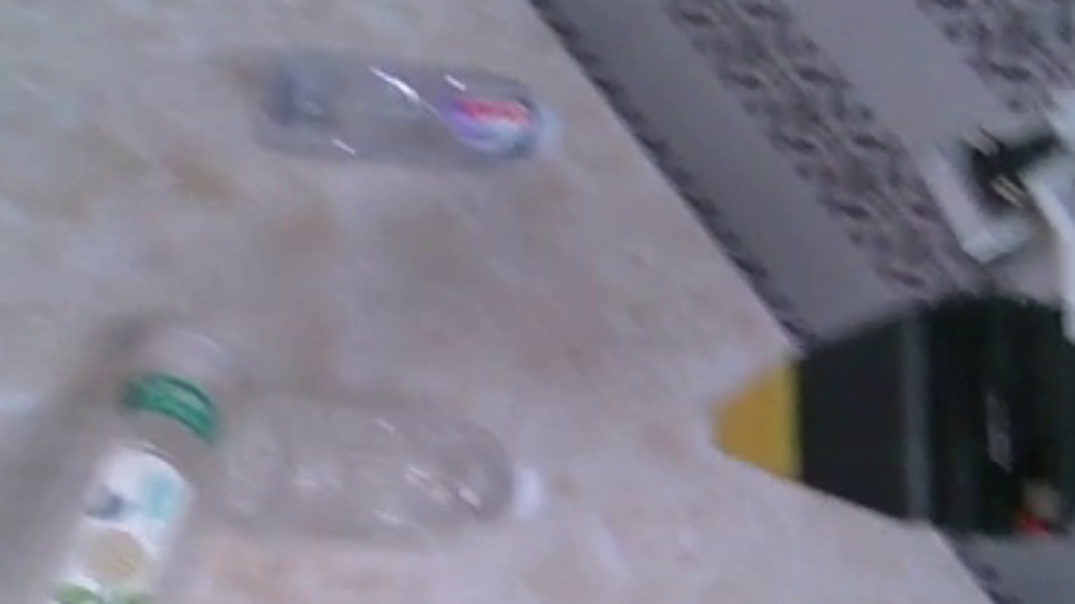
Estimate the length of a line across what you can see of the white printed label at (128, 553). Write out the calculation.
Real span: about 3.1 cm
Opposite edges: (75, 533), (162, 566)
Span in the image = sqrt((162 - 75)^2 + (566 - 533)^2) = 93 px
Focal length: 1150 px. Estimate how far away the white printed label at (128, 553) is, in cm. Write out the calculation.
Distance = focal length * real span / span in the image = 1150 * 3.1 / 93 = 38.3 cm
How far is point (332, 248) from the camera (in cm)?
60.2
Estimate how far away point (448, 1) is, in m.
0.77
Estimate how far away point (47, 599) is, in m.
0.38
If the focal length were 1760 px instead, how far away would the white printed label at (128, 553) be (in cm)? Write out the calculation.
Distance = focal length * real span / span in the image = 1760 * 3.1 / 93 = 58.7 cm
